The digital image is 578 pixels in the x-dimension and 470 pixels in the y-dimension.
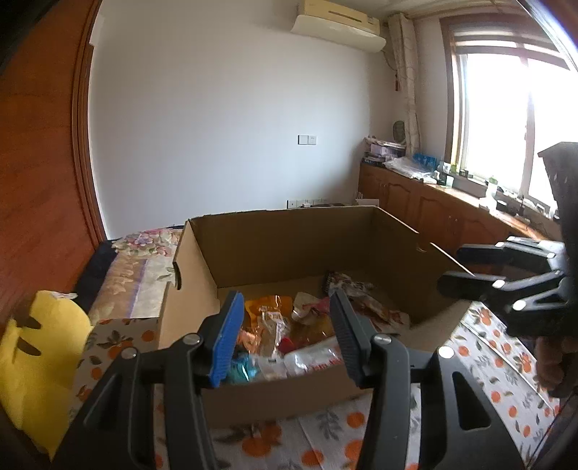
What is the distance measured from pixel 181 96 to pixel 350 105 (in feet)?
4.950

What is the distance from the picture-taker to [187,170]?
1.648 meters

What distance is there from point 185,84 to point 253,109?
616mm

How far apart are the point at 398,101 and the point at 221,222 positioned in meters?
2.401

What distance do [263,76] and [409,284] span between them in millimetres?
1874

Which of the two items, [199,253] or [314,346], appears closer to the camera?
[314,346]

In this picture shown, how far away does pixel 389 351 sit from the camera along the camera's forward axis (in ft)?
0.214

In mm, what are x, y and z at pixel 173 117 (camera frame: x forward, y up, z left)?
(1401, 975, 915)

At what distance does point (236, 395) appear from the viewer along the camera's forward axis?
0.339ft

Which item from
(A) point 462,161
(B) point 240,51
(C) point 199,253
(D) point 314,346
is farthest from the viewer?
(A) point 462,161

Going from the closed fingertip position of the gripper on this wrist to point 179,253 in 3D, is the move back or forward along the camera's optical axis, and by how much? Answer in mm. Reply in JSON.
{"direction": "forward", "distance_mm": 78}

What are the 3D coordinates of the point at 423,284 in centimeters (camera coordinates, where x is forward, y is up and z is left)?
(25.8, -6.1, -18.5)

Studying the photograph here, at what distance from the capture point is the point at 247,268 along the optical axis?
339 millimetres

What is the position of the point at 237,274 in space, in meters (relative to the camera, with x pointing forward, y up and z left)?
(0.339, -0.055, 0.079)

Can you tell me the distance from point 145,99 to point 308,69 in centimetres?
139.5

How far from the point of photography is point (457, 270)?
0.204 m

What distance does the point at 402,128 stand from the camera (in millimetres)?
1838

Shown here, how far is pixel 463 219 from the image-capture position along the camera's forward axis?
108.3 cm

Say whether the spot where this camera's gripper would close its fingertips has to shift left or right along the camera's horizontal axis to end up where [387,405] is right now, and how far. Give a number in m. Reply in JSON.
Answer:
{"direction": "right", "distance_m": 0.027}

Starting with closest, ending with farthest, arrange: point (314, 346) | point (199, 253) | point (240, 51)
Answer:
point (314, 346) → point (199, 253) → point (240, 51)

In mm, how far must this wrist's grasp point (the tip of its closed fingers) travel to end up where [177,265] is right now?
125

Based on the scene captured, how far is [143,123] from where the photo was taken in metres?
1.327

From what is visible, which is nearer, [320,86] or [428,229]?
[428,229]

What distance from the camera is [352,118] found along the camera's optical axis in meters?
1.843

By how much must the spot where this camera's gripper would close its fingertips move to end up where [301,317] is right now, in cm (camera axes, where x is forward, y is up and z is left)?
(13.9, -6.4, -1.8)

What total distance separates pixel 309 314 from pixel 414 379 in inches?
8.49

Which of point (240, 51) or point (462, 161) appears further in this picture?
point (462, 161)
